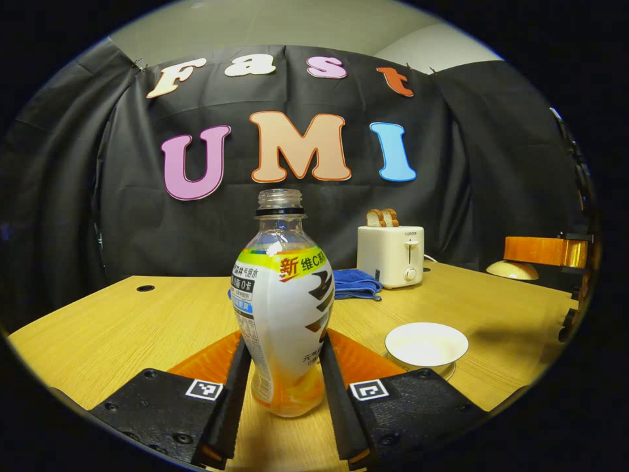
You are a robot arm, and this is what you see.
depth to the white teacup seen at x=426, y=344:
0.163 m
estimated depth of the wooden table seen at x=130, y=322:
0.239 m
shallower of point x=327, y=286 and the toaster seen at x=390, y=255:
point x=327, y=286
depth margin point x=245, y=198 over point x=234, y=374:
0.605 m
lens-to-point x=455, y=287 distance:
0.457 m
